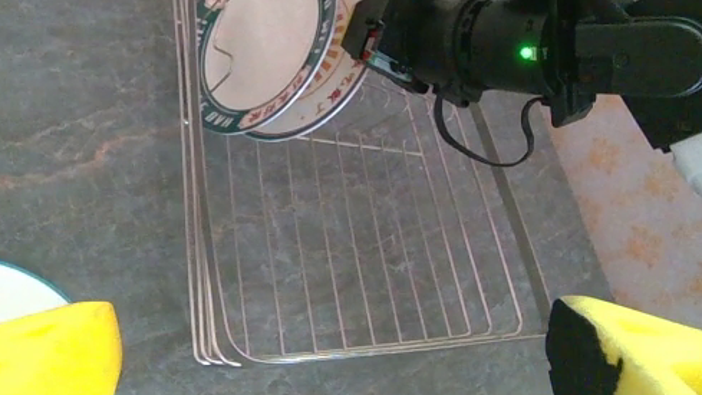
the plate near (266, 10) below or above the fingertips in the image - Above
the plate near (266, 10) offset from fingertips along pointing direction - 15.8 inches
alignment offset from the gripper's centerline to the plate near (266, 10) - Left: 2.2 inches, down: 2.1 inches
